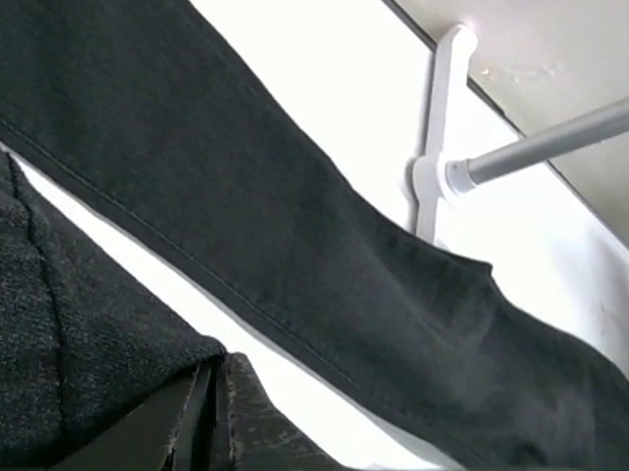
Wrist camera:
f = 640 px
<question>Which is farther from the spot the photo was taken from, the point at <615, 416> or the point at <336, 378>?
A) the point at <336, 378>
B) the point at <615, 416></question>
<answer>B</answer>
<question>Which is farther from the spot the photo was taken from, the point at <510, 197> or the point at <126, 149>?
A) the point at <510, 197>
B) the point at <126, 149></question>
<answer>A</answer>
<question>Which is farther from the spot the photo was taken from, the point at <425, 69> or the point at <325, 128>?
A) the point at <325, 128>
B) the point at <425, 69></question>
<answer>B</answer>
